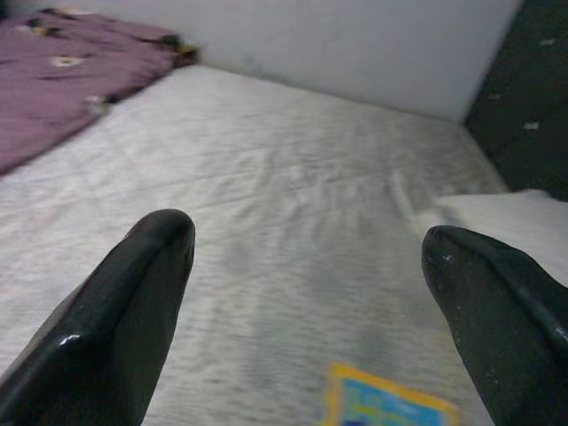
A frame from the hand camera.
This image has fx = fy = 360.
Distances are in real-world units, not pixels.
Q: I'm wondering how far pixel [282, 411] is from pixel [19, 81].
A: 1051 mm.
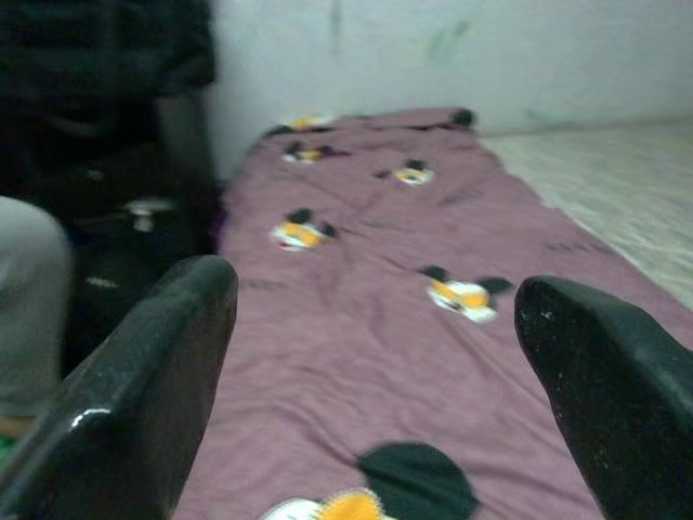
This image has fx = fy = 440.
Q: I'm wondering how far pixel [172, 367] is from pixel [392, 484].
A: 384 mm.
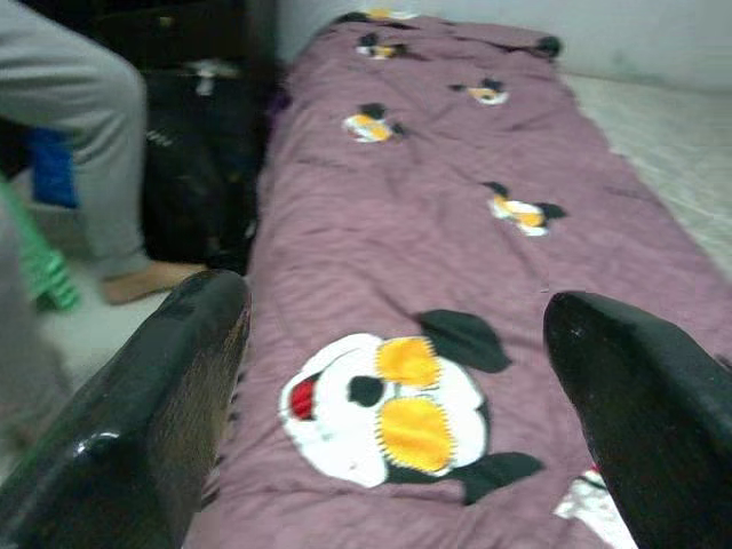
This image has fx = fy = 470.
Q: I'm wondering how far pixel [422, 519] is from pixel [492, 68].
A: 1121 mm.
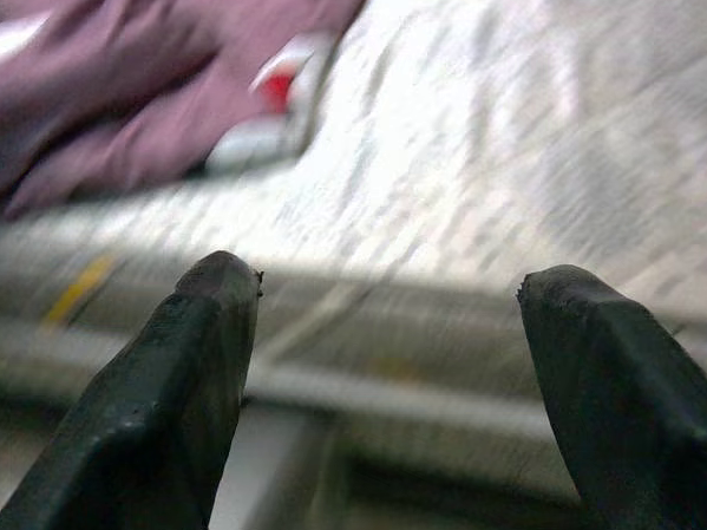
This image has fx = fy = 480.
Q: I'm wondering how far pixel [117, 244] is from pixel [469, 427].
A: 236 mm.
